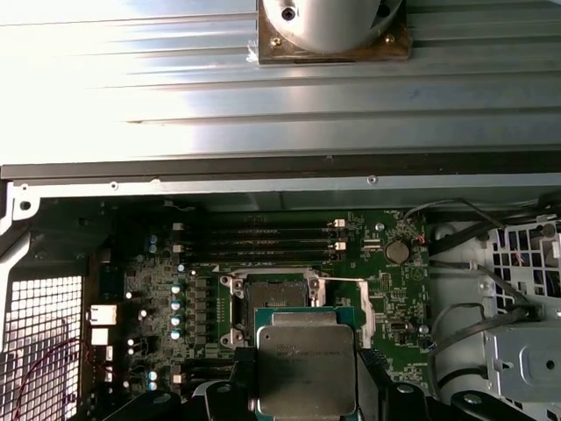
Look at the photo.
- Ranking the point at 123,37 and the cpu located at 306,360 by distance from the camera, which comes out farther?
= point at 123,37
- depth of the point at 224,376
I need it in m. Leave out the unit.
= 0.31
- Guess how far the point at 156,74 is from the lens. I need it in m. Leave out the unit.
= 0.37
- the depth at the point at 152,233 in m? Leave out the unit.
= 0.33
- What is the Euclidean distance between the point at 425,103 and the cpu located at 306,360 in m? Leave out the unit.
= 0.31
